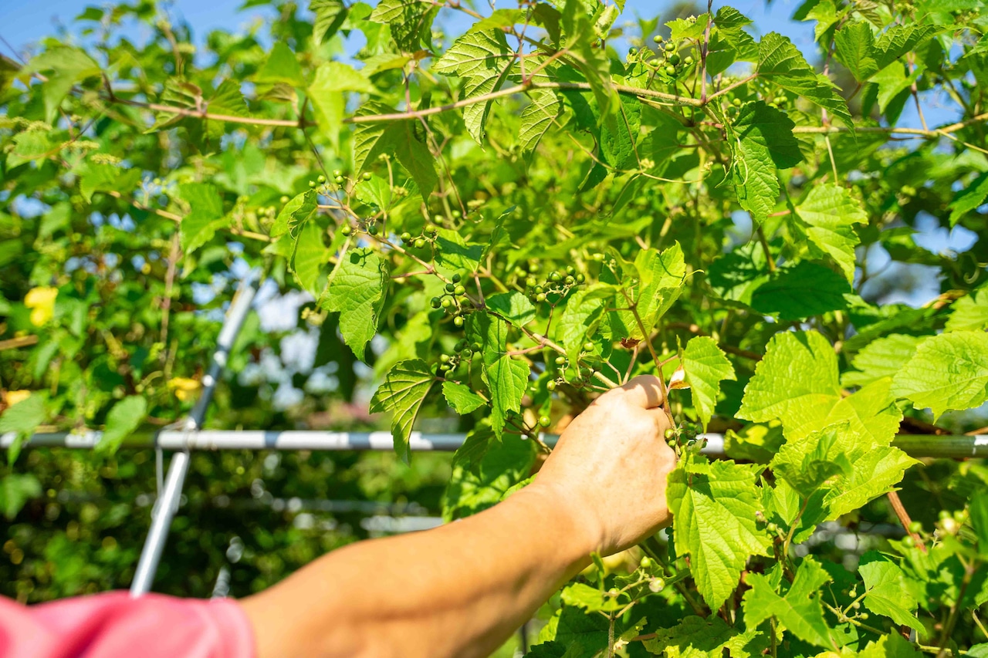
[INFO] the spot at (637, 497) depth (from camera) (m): 0.547
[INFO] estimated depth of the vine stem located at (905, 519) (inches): 23.8
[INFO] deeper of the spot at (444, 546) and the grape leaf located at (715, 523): grape leaf located at (715, 523)
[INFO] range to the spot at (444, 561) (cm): 44.0
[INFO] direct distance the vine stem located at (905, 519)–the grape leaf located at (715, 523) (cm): 17.2
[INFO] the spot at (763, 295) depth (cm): 68.8
